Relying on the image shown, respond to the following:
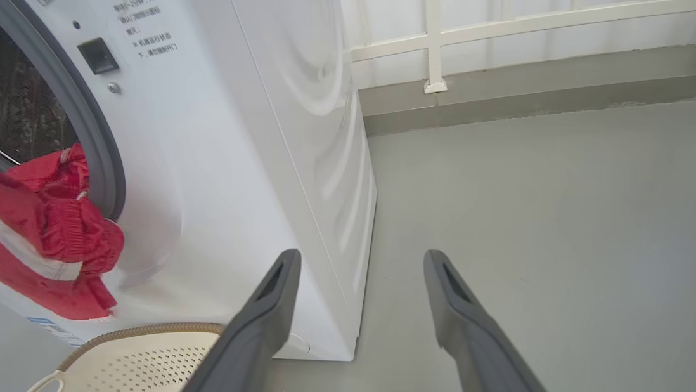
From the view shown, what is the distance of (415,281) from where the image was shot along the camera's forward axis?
21.46 inches

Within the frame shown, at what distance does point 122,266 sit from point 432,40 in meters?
0.903

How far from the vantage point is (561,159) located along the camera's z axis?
2.309ft

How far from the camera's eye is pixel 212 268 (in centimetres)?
33.1

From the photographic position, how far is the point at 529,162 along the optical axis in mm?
724

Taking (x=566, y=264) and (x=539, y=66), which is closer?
(x=566, y=264)

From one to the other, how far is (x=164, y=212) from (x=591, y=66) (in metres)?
1.137

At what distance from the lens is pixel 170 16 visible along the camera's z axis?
178 millimetres

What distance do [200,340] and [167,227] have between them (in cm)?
20.2

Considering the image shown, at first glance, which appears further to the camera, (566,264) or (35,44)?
(566,264)

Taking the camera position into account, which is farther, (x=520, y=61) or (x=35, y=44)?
(x=520, y=61)

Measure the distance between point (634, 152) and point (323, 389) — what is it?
0.797 meters

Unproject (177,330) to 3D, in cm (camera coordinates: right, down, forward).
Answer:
(-23.2, 18.4, 42.0)

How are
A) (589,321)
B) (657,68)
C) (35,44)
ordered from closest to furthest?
1. (35,44)
2. (589,321)
3. (657,68)

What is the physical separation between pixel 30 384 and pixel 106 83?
0.698 metres

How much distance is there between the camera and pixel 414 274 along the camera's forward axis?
1.824 ft

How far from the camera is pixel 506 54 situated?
1.009 meters

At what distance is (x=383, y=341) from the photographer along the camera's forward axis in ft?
1.558

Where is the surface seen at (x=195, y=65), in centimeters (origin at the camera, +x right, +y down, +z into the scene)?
(-9.3, -8.0, 19.3)

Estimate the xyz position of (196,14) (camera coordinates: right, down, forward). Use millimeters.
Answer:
(-86, -104, 180)

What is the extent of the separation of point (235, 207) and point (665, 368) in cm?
53.9

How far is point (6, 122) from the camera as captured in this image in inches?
16.47

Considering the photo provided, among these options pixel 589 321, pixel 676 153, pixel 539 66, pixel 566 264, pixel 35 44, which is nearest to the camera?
pixel 35 44
